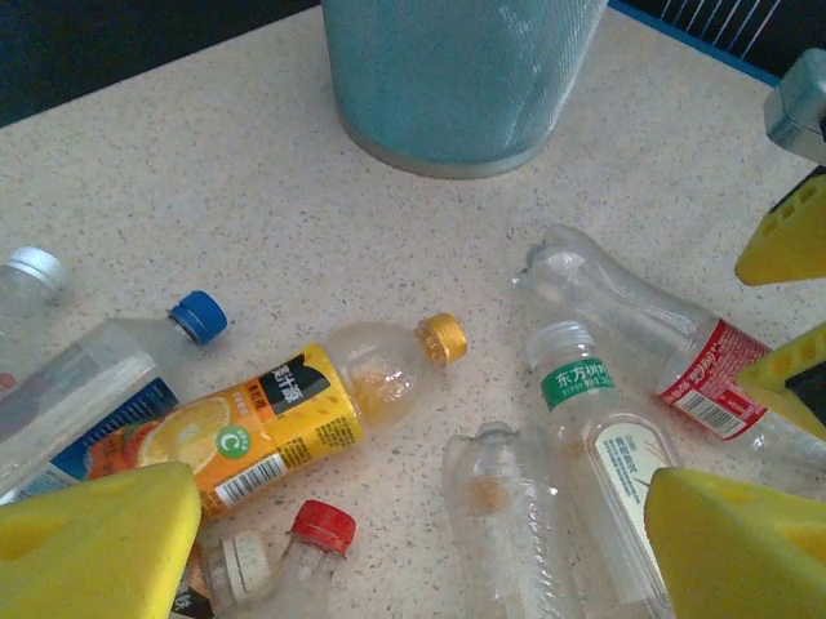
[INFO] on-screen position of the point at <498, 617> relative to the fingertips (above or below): below
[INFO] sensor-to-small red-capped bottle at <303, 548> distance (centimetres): 23.3
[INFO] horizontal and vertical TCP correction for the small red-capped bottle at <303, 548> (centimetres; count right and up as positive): (-5.4, -13.3)
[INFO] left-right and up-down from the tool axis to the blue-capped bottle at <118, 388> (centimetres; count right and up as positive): (-16.0, -8.5)
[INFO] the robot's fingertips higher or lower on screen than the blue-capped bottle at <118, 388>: lower
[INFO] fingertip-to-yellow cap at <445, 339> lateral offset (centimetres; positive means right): 1.5
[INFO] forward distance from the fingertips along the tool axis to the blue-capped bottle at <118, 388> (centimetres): 14.5
